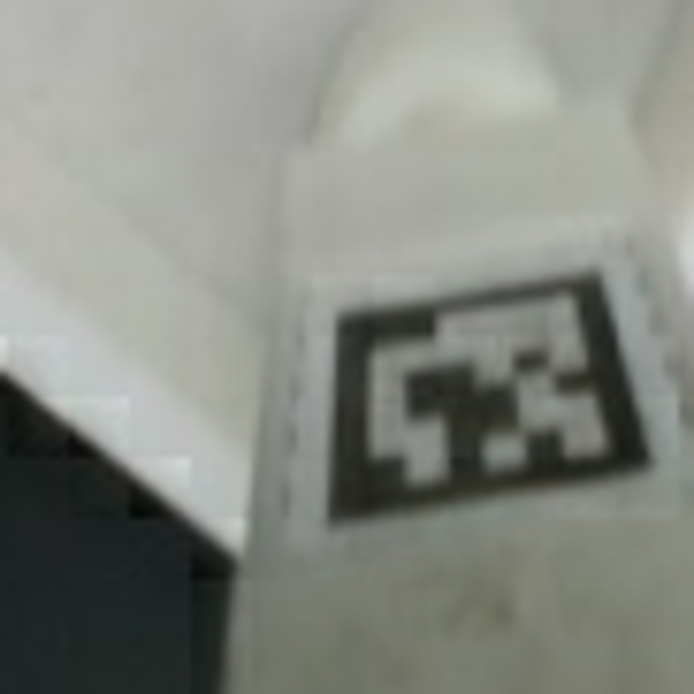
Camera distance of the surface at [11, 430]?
16.0 cm.
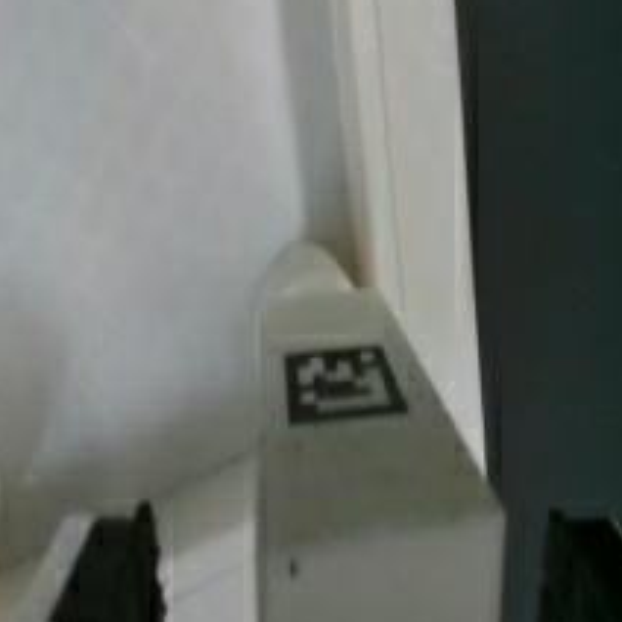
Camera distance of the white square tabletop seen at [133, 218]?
14.1 cm.
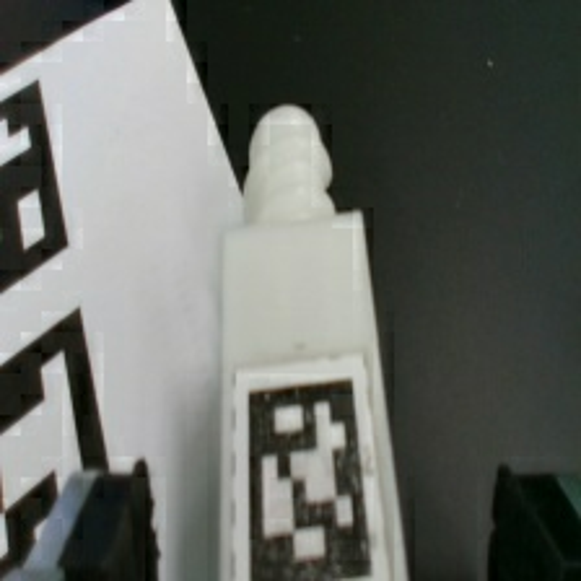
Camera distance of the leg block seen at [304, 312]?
8.3 cm.
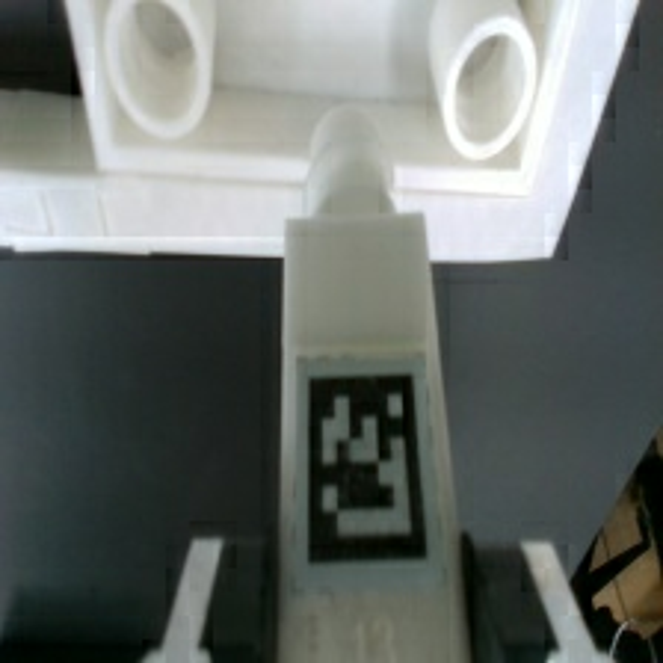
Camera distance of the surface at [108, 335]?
24.7 cm.
